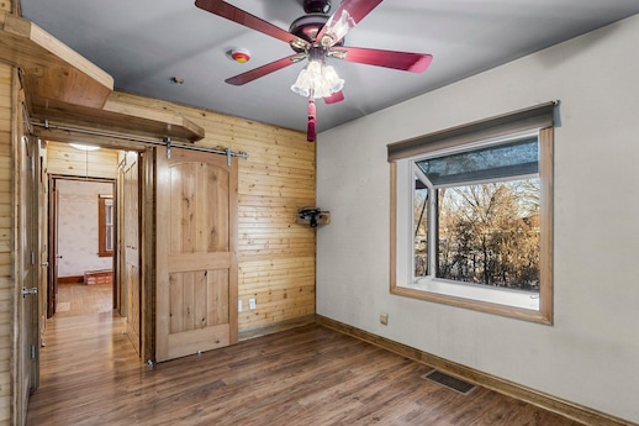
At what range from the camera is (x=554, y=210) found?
2348 mm

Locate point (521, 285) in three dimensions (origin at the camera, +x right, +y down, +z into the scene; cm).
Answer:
(194, 70, 307)

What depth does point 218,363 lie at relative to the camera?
3.14 meters

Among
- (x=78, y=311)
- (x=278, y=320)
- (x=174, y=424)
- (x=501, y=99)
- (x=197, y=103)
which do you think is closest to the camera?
(x=174, y=424)

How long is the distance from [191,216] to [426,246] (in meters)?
2.63

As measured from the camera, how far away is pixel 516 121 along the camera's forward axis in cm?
255

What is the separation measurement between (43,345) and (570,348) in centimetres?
500

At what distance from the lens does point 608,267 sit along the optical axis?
6.86 ft

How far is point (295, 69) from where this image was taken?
2.77 meters

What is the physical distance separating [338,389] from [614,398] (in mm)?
1864

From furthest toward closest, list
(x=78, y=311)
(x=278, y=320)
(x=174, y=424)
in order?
(x=78, y=311), (x=278, y=320), (x=174, y=424)

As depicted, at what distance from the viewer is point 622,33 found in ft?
6.91

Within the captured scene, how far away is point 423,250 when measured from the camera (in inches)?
149

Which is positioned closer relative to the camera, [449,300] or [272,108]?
[449,300]

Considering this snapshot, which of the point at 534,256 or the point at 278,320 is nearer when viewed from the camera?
the point at 534,256

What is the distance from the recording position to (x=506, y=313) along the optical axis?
8.35 feet

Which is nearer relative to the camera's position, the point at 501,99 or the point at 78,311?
the point at 501,99

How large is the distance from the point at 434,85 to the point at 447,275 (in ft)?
6.68

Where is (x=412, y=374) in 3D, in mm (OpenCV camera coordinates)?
(844, 1466, 2865)

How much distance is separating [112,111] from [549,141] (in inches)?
131

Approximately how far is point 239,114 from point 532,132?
9.55ft

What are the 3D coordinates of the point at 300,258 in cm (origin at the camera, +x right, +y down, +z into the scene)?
(-26, 63, 444)

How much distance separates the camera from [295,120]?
4.03m
